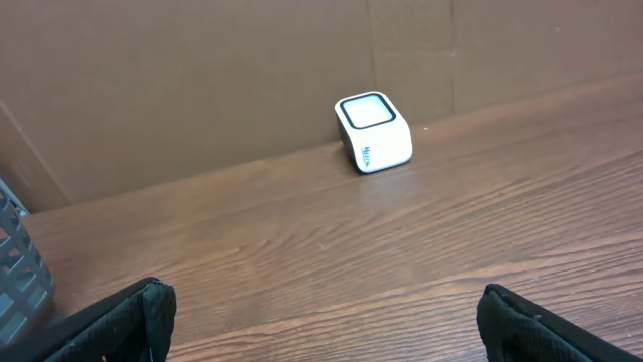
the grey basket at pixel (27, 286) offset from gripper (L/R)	28.2cm to the left.
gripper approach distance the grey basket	16.2cm.
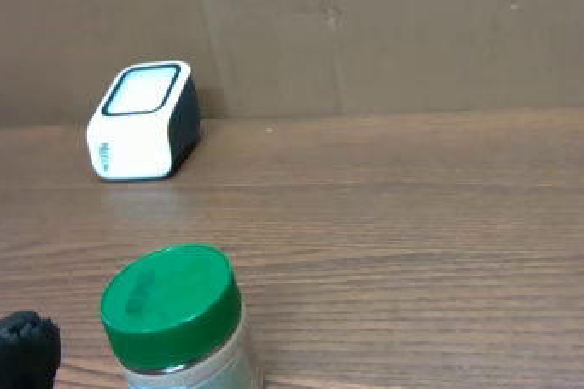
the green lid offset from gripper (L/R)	8.3cm to the left.
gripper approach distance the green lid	13.5cm.
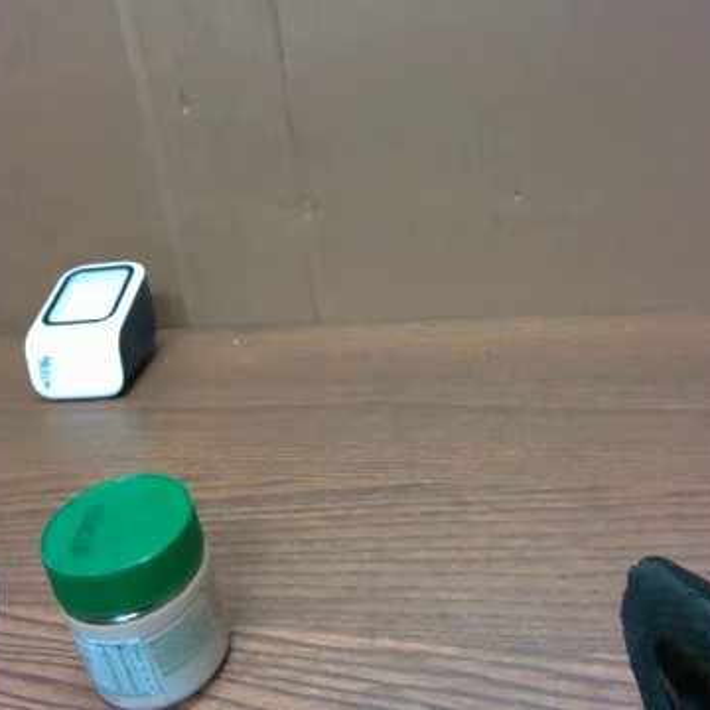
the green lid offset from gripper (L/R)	8.3cm to the left.
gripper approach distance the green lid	13.5cm.
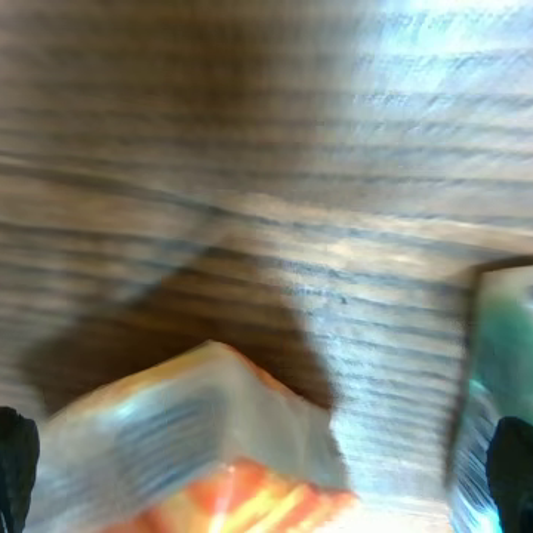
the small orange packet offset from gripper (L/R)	1.1cm to the left.
